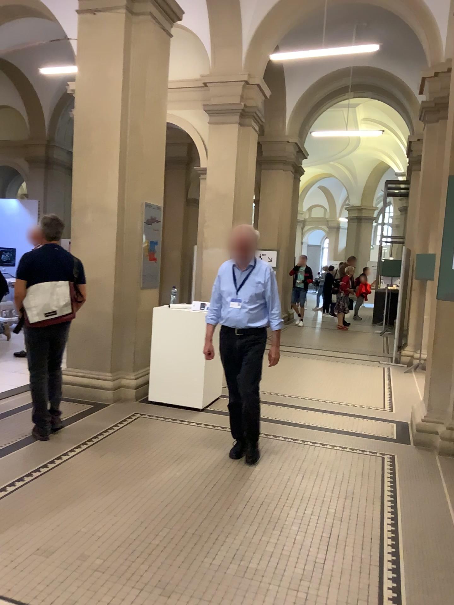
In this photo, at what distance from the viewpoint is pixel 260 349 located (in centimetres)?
379

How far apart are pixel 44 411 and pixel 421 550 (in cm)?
293

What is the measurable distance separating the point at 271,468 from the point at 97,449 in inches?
53.1

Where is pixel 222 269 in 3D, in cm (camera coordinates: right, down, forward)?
(-4, -24, 393)

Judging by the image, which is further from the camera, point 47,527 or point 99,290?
point 99,290

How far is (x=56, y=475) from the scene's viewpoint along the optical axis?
3.40 m

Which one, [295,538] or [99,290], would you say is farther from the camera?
[99,290]

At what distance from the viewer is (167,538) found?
2.68 m

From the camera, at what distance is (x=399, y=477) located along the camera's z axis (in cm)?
368

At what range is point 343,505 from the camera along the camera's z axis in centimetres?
317

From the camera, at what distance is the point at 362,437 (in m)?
4.50

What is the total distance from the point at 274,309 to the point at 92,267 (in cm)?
202

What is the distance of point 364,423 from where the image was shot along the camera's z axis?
15.8 feet

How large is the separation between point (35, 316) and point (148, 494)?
1.62 meters

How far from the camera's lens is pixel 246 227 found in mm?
3723

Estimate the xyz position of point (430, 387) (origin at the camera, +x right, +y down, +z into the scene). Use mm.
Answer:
(1845, 792, 4594)

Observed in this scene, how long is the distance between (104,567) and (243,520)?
86 centimetres

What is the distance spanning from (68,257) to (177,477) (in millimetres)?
1897

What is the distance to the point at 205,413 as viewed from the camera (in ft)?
16.1

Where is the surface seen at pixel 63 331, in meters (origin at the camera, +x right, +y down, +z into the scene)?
(-1.32, 0.24, 4.05)
